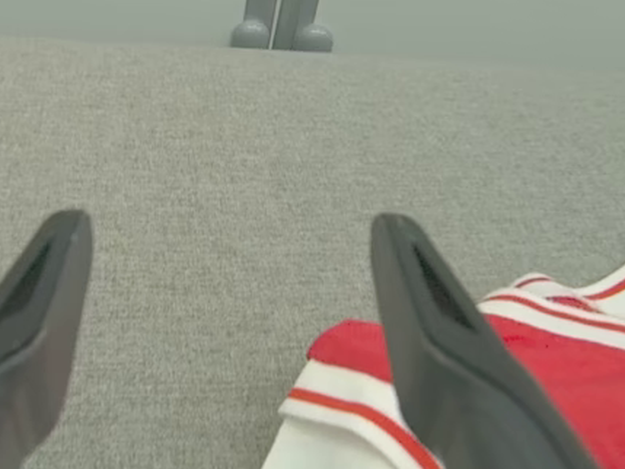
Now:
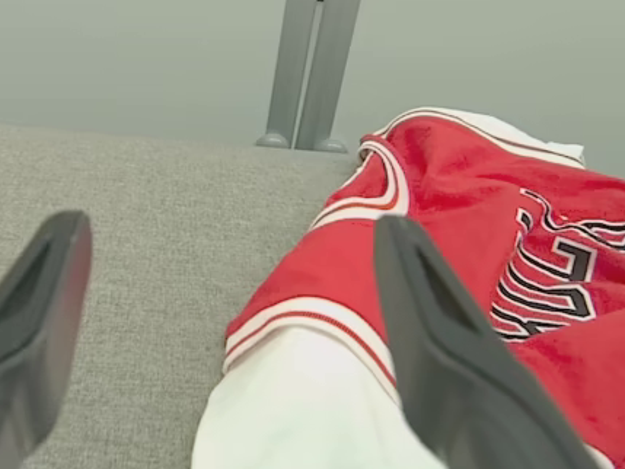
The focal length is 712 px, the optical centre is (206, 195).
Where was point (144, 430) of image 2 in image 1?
[165, 453]
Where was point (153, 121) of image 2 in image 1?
[118, 9]
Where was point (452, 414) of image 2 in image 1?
on the gripper
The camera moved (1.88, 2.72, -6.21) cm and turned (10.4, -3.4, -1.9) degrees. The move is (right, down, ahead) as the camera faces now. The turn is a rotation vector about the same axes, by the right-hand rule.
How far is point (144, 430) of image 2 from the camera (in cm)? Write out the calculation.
In image 1: (165, 453)
Lens distortion: small
Corrected for the turn = (165, 453) rotated by (-10.4, 3.4, 1.9) degrees = (194, 610)
Disparity in y = 610 - 430 = 180 px
Pixels from centre = 610 - 195 = 415 px
Depth = (focal length · move down - pixels from centre · move ahead) / disparity = (712 · 2.72 - 415 · (-6.21)) / 180 = (1936.64 - (-2577.15)) / 180 = 4513.79 / 180 = 25.1 cm
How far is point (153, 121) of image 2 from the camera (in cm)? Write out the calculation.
In image 1: (118, 9)
Lens distortion: small
Corrected for the turn = (118, 9) rotated by (-10.4, 3.4, 1.9) degrees = (167, 141)
Disparity in y = 141 - 121 = 20 px
Pixels from centre = 141 - 195 = -54 px
Depth = (focal length · move down - pixels from centre · move ahead) / disparity = (712 · 2.72 - (-54) · (-6.21)) / 20 = (1936.64 - 335.34) / 20 = 1601.3 / 20 = 80.1 cm
